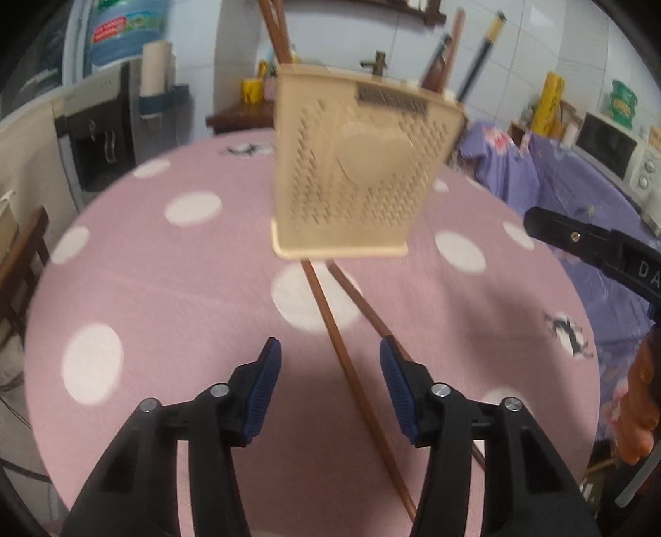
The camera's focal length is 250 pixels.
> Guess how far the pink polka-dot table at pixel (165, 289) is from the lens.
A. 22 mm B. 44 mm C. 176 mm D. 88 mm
C
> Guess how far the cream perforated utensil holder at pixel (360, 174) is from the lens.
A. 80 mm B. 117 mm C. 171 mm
C
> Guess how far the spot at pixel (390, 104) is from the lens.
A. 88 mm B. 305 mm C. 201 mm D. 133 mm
D
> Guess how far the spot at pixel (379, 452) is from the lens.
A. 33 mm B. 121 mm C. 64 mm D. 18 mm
B
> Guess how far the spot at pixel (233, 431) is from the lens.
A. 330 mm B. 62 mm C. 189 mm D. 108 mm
B
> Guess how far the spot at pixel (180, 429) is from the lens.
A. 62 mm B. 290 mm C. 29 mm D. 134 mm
A
